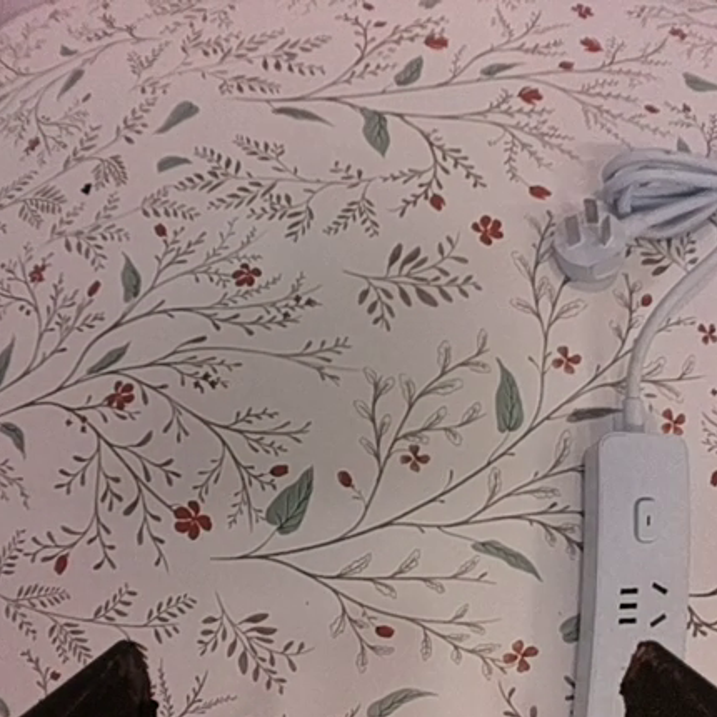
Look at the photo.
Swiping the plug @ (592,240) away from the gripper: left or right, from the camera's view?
right

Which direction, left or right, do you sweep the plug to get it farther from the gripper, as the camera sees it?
right

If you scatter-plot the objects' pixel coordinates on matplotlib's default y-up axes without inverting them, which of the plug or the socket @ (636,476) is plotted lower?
the plug

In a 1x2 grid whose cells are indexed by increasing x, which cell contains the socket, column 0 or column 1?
column 1

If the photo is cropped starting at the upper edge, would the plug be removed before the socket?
yes

